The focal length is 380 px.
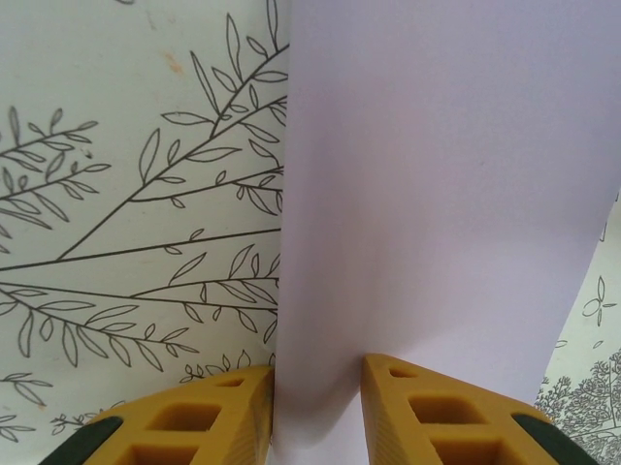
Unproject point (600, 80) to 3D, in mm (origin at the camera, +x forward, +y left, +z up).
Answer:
(84, -65, 34)

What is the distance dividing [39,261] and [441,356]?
0.312ft

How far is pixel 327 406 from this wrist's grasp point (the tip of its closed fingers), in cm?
0.9

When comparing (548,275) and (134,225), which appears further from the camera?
(548,275)

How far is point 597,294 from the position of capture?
0.379 ft

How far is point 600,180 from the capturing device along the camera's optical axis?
0.314ft

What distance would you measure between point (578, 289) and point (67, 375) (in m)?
0.13

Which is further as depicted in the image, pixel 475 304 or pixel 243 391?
pixel 475 304

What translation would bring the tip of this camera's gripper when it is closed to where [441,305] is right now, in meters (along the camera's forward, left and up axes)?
(0.002, -0.032, 0.017)

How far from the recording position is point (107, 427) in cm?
6.1

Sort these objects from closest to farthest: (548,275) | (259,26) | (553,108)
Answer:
(259,26)
(553,108)
(548,275)

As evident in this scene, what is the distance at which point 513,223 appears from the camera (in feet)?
0.30

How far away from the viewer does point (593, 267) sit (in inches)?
4.33

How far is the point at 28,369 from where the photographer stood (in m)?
0.07

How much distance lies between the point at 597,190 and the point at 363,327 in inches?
2.76

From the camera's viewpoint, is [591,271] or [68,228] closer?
[68,228]

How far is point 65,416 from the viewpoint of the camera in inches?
3.10

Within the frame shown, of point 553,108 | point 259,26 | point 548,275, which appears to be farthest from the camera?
point 548,275

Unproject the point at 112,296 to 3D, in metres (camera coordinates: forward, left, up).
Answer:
(0.071, 0.037, -0.012)

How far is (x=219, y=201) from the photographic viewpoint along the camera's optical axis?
0.07 metres

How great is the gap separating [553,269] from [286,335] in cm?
7.6

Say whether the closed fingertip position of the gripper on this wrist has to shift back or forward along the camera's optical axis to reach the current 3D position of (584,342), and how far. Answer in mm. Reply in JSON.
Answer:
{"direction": "forward", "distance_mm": 31}

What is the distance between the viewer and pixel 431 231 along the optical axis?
85mm

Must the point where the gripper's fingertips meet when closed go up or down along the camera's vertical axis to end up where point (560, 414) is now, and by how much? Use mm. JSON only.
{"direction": "down", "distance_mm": 32}

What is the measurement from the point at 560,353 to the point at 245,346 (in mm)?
104

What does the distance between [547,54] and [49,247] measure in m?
0.10

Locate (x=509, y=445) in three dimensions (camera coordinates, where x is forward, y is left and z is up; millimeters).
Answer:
(55, -29, -31)
